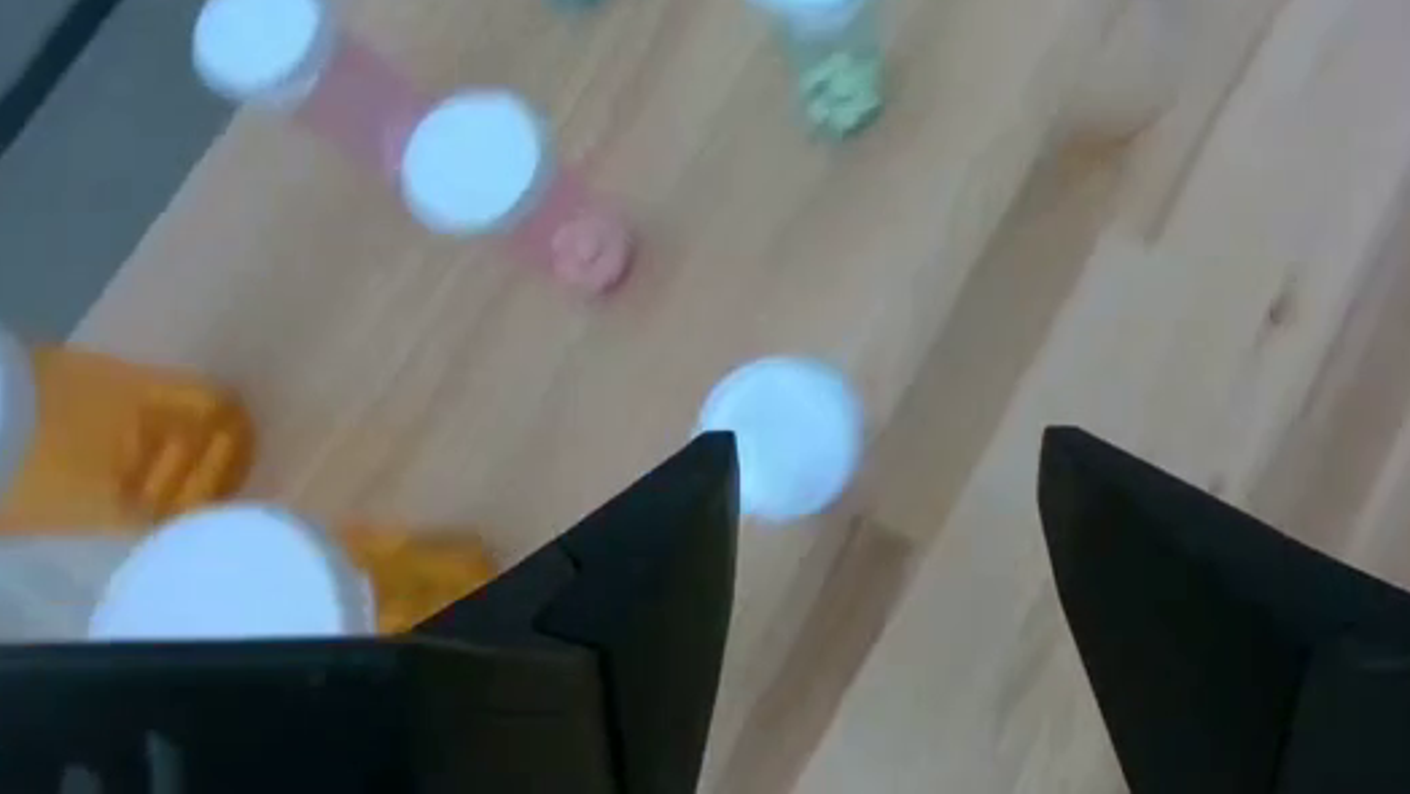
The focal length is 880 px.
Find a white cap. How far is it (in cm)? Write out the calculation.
Location: (784, 402)
Edge pixels: (750, 364), (830, 505)
Size in pixels = √((830 − 750)² + (505 − 364)²) = 162 px
Real size ≈ 2.6 cm
Distance = focal length × real size / size in pixels = 880 × 2.6 / 162 = 14.1 cm
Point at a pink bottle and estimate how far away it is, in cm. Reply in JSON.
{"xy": [485, 178], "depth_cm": 15.5}
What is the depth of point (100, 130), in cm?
142.7
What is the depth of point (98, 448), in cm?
17.9
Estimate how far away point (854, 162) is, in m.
0.215
